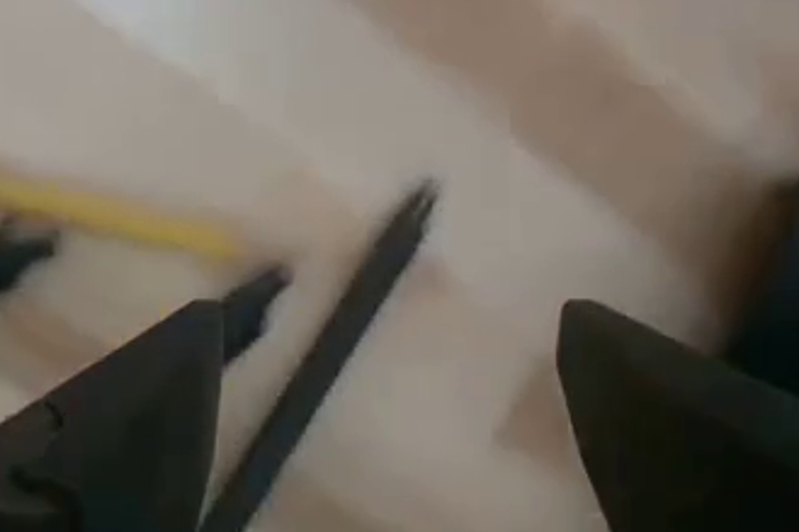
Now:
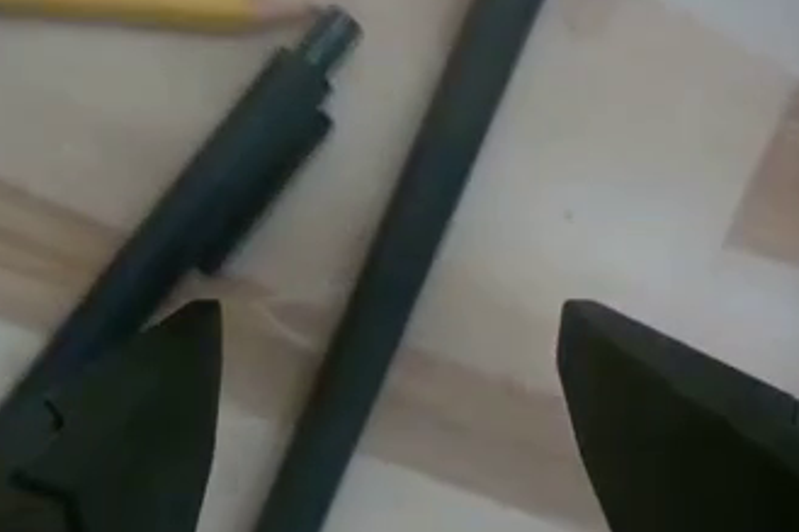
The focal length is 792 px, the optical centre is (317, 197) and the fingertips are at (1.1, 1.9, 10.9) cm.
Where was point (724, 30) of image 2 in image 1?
[503, 311]
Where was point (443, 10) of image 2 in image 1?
[338, 280]
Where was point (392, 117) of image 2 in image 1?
[297, 339]
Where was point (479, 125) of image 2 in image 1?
[348, 349]
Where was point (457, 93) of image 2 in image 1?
[338, 328]
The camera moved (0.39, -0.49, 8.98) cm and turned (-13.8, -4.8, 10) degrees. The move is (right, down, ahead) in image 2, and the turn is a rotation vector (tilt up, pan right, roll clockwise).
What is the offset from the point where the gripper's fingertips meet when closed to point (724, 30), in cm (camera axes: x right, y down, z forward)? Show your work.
Same point in image 1: (503, 311)
Lens distortion: small
Corrected for the turn = (503, 311) rotated by (13.8, 4.8, -10) degrees = (575, 80)
Disparity in x = 575 - 724 = -149 px
Pixels from centre = 575 - 317 = 258 px
Depth = (focal length * move right - pixels from centre * move ahead) / disparity = (792 * 0.39 - 258 * 8.98) / (-149) = (308.88 - 2316.84) / (-149) = -2007.96 / (-149) = 13.5 cm
Right of the camera = (x - centre x) * depth / focal length = (724 - 317) * 13.5 / 792 = 6.9 cm
Down from the camera = (y - centre y) * depth / focal length = (30 - 197) * 13.5 / 792 = -2.8 cm
From the fingertips = (right, down, depth) - fingertips = (6.9, -2.8, 13.5) - (1.1, 1.9, 10.9) = (5.8, -4.7, 2.6) cm
Would closing now pinch that exact spot? no
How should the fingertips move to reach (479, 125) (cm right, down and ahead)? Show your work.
Same point in image 1: (348, 349)
Lens distortion: small
Corrected for the turn = (348, 349) rotated by (13.8, 4.8, -10) degrees = (423, 144)
Disparity in x = 423 - 479 = -56 px
Pixels from centre = 423 - 317 = 106 px
Depth = (focal length * move right - pixels from centre * move ahead) / disparity = (792 * 0.39 - 106 * 8.98) / (-56) = (308.88 - 951.88) / (-56) = -643 / (-56) = 11.5 cm
Right of the camera = (x - centre x) * depth / focal length = (479 - 317) * 11.5 / 792 = 2.4 cm
Down from the camera = (y - centre y) * depth / focal length = (125 - 197) * 11.5 / 792 = -1.0 cm
From the fingertips = (right, down, depth) - fingertips = (2.4, -1.0, 11.5) - (1.1, 1.9, 10.9) = (1.3, -2.9, 0.6) cm
Would closing now pinch that exact spot? no
